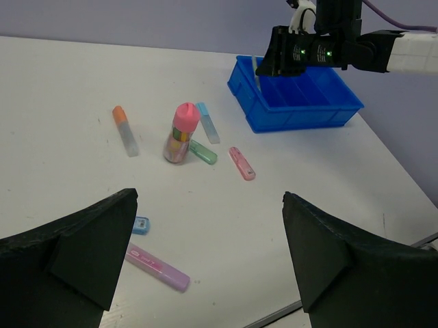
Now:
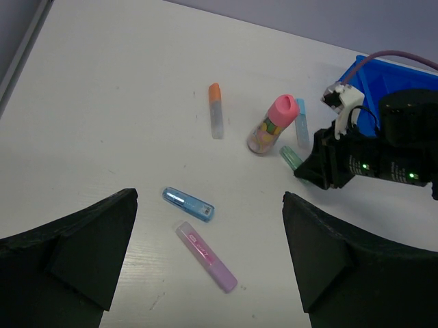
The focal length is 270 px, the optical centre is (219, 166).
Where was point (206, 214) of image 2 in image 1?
[142, 227]
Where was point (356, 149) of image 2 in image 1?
moved
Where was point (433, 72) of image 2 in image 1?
hidden
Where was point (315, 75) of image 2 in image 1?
[208, 80]
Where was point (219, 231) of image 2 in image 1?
[159, 239]
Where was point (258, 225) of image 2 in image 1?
[194, 222]
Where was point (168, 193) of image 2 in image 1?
hidden
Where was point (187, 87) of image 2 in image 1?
[89, 116]
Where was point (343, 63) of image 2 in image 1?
[229, 66]
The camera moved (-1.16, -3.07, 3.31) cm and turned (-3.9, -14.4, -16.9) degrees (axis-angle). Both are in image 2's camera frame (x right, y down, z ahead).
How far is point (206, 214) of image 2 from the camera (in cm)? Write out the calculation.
Match in image 1: (142, 227)
Lens distortion: small
Corrected for the turn = (142, 227) rotated by (3.9, 14.4, 16.9) degrees = (201, 192)
Disparity in y = 192 - 214 = -22 px
Pixels from centre = 192 - 166 = 26 px
Depth = (focal length * move down - pixels from centre * move ahead) / disparity = (270 * (-3.07) - 26 * 3.31) / (-22) = (-828.9 - 86.06) / (-22) = -914.96 / (-22) = 41.6 cm
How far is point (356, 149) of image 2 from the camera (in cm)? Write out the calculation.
Match in image 1: it moved, so can't triangulate
Depth: about 37.6 cm
